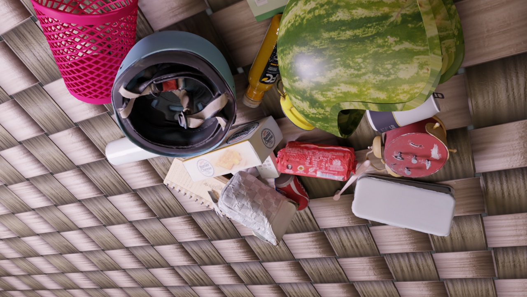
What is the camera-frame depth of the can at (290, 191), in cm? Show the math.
Edge pixels: (276, 177), (306, 206)
True size across the view ≈ 10.0 cm
Size in pixels = √((306 − 276)² + (206 − 177)²) = 42 px
Focal length ≈ 380 px
Distance = focal length × true size ÷ size in pixels = 380 × 10.0 ÷ 42 = 90.5 cm
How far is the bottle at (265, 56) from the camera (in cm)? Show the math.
Edge pixels: (282, 14), (243, 103)
True size across the view ≈ 17.9 cm
Size in pixels = √((282 − 243)² + (103 − 14)²) = 97 px
Distance = focal length × true size ÷ size in pixels = 380 × 17.9 ÷ 97 = 70.1 cm
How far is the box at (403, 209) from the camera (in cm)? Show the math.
Edge pixels: (354, 192), (454, 213)
True size across the view ≈ 22.2 cm
Size in pixels = √((454 − 354)² + (213 − 192)²) = 102 px
Distance = focal length × true size ÷ size in pixels = 380 × 22.2 ÷ 102 = 82.7 cm
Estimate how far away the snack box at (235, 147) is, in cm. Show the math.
Edge pixels: (185, 168), (282, 134)
True size across the view ≈ 22.0 cm
Size in pixels = √((282 − 185)² + (168 − 134)²) = 103 px
Distance = focal length × true size ÷ size in pixels = 380 × 22.0 ÷ 103 = 81.2 cm
